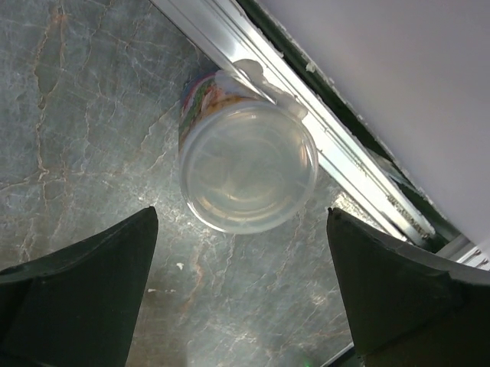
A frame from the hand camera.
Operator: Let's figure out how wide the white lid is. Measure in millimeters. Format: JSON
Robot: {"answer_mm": 64}
